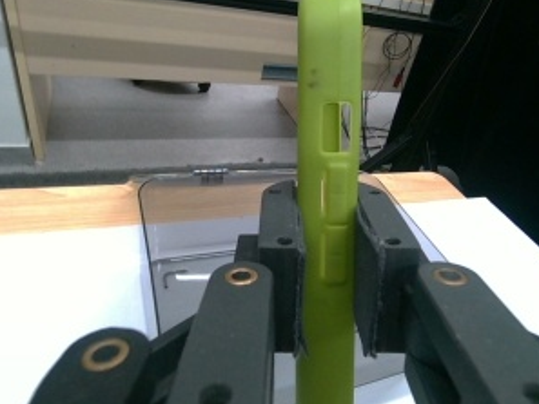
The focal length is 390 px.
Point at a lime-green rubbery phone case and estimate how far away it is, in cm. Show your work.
Location: (331, 6)
Endpoints: (299, 197), (357, 197)
Span in pixels = 357 - 299 = 58 px
Actual span ≈ 1.4 cm
Depth = focal length · actual span / span in pixels = 390 · 1.4 / 58 = 9.4 cm
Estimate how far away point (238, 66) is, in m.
1.44
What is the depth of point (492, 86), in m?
1.40
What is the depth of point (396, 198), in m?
0.59
